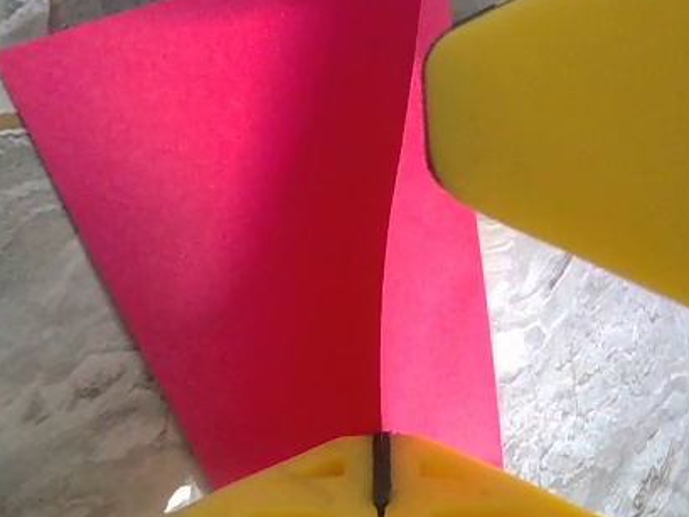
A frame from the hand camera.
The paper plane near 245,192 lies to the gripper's left.
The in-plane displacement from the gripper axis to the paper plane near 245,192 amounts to 0.8 inches left and 1.3 inches up.
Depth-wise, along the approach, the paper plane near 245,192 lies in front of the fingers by 0.8 inches.
